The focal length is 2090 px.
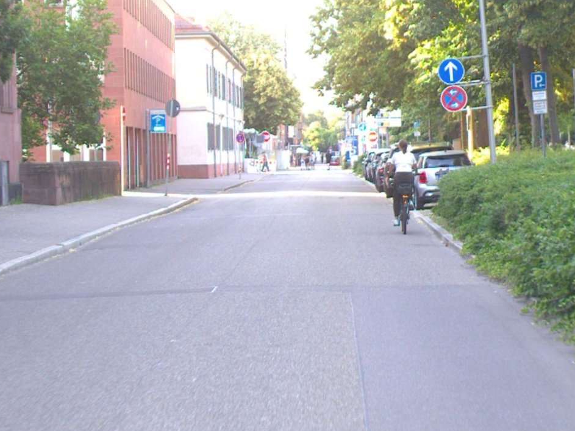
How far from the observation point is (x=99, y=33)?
60697mm

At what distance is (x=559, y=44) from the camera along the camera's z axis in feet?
188

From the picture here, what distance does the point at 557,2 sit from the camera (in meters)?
47.2

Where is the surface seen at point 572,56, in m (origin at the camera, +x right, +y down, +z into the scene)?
(7.83, -4.33, 57.12)

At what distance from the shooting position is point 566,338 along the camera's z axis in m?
17.1

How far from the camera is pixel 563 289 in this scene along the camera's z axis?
719 inches

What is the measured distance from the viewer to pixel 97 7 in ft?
229

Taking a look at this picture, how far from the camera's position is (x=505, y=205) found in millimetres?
32711

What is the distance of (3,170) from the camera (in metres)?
48.8

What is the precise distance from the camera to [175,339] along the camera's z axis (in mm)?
17165

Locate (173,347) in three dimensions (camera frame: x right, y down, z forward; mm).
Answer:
(-898, 1033, 16487)

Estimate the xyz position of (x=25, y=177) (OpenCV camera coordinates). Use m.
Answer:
(-6.45, -0.93, 51.74)
